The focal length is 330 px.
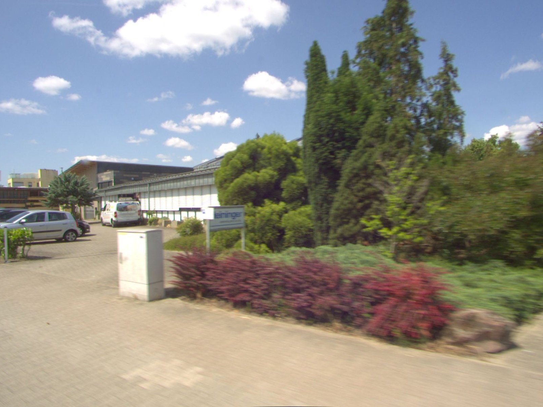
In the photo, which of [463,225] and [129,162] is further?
[129,162]

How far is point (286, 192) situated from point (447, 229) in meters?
5.17

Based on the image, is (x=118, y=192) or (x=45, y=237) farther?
(x=118, y=192)

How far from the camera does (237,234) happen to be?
965cm

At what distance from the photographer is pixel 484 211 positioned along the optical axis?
5529 mm

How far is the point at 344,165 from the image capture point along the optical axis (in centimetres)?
789

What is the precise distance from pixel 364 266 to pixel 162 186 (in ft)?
70.0

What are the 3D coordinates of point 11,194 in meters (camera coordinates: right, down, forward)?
(-45.75, -1.48, 61.63)

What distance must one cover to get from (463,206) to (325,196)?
10.2ft

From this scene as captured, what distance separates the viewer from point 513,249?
17.8ft

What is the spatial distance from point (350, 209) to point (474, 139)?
35.4m

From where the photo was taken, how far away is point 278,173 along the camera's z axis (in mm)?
10080

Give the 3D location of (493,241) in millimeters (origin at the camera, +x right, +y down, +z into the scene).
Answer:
(3988, 652, 5752)

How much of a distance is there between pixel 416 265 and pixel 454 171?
2.65 metres

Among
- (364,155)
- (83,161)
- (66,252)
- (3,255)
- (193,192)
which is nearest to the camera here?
(364,155)

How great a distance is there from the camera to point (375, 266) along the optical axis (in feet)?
18.5

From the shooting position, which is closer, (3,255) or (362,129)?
(362,129)

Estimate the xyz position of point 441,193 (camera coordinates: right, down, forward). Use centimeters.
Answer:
(352, -19, 672)

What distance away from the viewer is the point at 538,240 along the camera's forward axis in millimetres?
5324

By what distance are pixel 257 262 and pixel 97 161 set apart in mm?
60357

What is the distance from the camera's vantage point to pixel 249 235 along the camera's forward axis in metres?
9.38

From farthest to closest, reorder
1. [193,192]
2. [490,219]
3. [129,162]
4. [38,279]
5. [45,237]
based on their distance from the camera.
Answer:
[129,162], [193,192], [45,237], [38,279], [490,219]

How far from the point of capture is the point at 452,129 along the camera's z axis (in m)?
11.1
